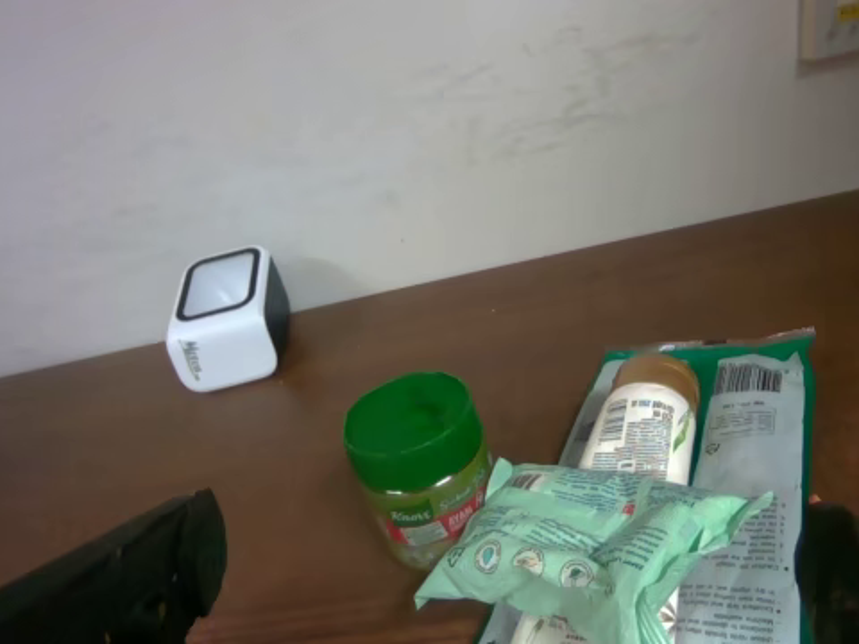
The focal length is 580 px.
How far does the arm still need to advance before the fingertips are even with the lid at x=412, y=437? Reply in plain English. Answer: 14.8 cm forward.
How far do I shift left or right to line up with the lid at x=412, y=437? Reply in plain English. Answer: Around 3.9 cm left.
